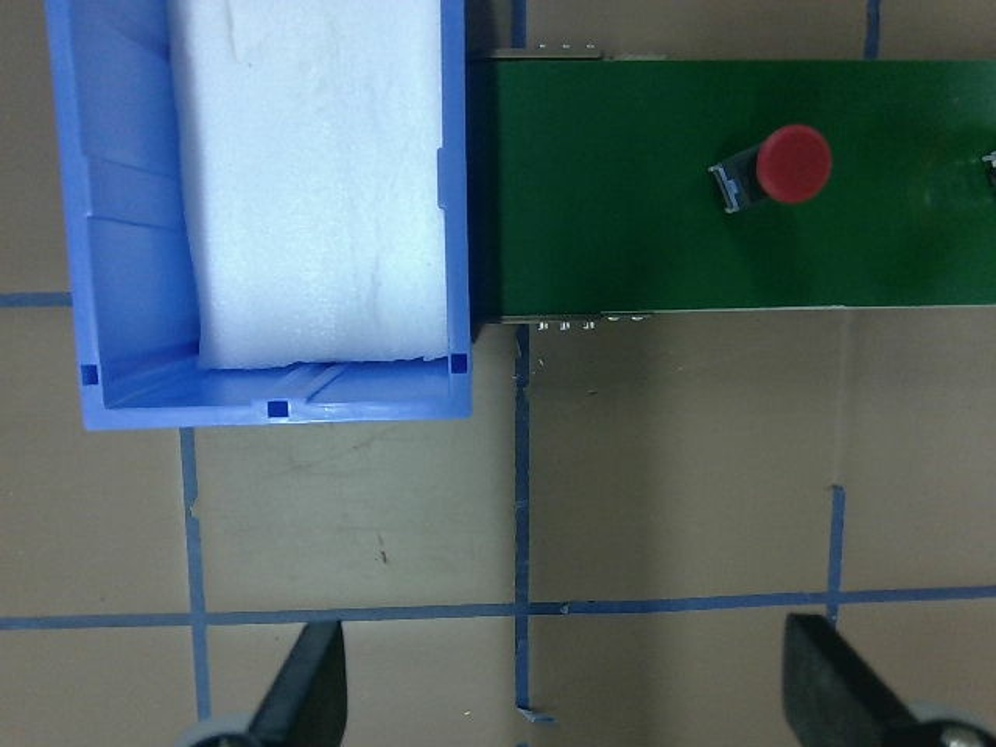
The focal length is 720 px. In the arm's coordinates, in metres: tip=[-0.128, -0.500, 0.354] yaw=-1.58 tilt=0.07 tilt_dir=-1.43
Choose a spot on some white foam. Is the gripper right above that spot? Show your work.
White foam: at (308, 100)
Spot straight below the gripper: (490, 404)
Error right in the picture ≈ -0.111 m
Error up in the picture ≈ 0.203 m
Picture right, in the arm's axes = (cos(yaw), sin(yaw)) = (cos(-1.58), sin(-1.58)) = (-0.009, -1.000)
Picture up, in the arm's axes = (-sin(yaw), cos(yaw)) = (1.000, -0.009)
Move = error right × picture right + error up × picture up = -0.111 × (-0.009, -1.000) + 0.203 × (1.000, -0.009) = (0.204, 0.109) m
New position = tip + move = (-0.128, -0.500) + (0.204, 0.109) = (0.076, -0.391) m
Distance to move = √(0.204² + 0.109²) = 0.231 m
Lined up (within 0.02 m)? 0.231 ≥ 0.02, so no
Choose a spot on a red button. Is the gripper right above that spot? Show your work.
Red button: at (794, 156)
Spot straight below the gripper: (490, 404)
Error right in the picture ≈ 0.155 m
Error up in the picture ≈ 0.144 m
Picture right, in the arm's axes = (cos(yaw), sin(yaw)) = (cos(-1.58), sin(-1.58)) = (-0.009, -1.000)
Picture up, in the arm's axes = (-sin(yaw), cos(yaw)) = (1.000, -0.009)
Move = error right × picture right + error up × picture up = 0.155 × (-0.009, -1.000) + 0.144 × (1.000, -0.009) = (0.143, -0.156) m
New position = tip + move = (-0.128, -0.500) + (0.143, -0.156) = (0.015, -0.656) m
Distance to move = √(0.143² + (-0.156)²) = 0.212 m
Lined up (within 0.02 m)? 0.212 ≥ 0.02, so no
